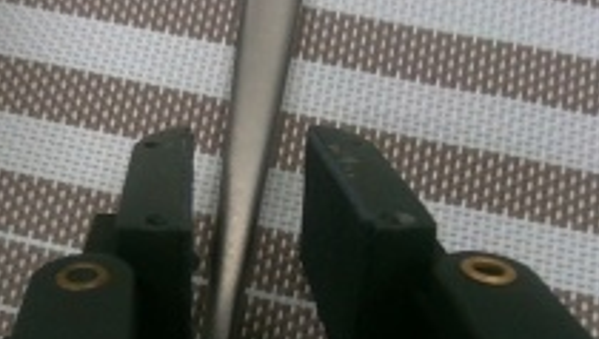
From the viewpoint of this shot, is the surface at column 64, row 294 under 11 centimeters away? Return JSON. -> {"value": true}
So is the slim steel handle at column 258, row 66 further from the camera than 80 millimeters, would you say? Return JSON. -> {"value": true}
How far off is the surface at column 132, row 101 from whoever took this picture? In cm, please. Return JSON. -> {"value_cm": 11.8}
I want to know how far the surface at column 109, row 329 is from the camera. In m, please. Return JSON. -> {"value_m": 0.060}
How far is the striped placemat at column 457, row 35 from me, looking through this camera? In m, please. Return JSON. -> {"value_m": 0.129}
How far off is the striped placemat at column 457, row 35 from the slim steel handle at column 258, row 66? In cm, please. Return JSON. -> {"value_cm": 4.0}
